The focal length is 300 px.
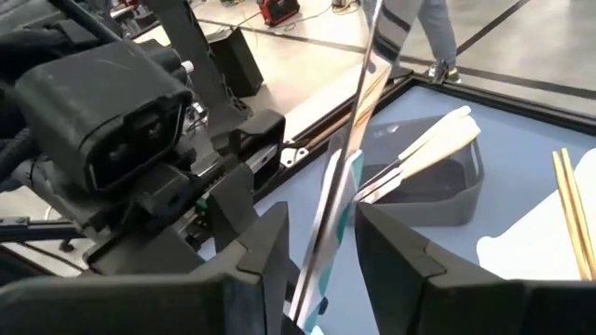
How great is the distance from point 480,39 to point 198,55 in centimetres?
244.3

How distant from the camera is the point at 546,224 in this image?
0.312 meters

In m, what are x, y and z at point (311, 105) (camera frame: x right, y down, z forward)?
(0.033, -0.142, 0.708)

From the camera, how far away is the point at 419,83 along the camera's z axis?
62.2 cm

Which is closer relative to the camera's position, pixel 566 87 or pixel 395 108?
pixel 395 108

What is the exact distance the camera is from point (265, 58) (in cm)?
338.9

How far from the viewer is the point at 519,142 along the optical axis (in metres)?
0.447

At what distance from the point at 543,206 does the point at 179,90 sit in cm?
36.7

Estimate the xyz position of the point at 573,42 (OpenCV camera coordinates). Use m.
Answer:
(1.669, -0.753, 1.826)

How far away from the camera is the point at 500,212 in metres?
0.383

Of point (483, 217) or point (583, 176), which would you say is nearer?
point (583, 176)

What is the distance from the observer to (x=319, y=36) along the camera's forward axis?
3306 millimetres

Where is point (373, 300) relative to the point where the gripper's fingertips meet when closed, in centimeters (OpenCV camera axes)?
(1.1, 1.9, -2.4)

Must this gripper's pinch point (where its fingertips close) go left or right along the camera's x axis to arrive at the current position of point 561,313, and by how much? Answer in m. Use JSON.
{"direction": "right", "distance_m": 0.021}

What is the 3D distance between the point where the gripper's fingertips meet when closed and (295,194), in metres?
0.431

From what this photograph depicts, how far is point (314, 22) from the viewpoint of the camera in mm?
3669

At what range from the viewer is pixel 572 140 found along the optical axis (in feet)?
1.373

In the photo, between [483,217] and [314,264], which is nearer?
[314,264]

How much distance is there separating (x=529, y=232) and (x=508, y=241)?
0.085ft

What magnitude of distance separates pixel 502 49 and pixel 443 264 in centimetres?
251.7

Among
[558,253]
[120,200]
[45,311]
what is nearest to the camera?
[45,311]

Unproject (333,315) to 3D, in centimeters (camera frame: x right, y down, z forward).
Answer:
(4.4, 18.1, 36.7)

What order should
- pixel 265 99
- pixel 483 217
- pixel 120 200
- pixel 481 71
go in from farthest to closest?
pixel 265 99 → pixel 481 71 → pixel 483 217 → pixel 120 200

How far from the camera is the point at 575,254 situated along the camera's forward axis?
0.293 m

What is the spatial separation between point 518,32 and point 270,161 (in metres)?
2.618

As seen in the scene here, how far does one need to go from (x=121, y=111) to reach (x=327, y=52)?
3065 millimetres

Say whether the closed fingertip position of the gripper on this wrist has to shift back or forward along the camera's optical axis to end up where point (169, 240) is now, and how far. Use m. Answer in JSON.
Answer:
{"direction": "forward", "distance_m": 0.022}
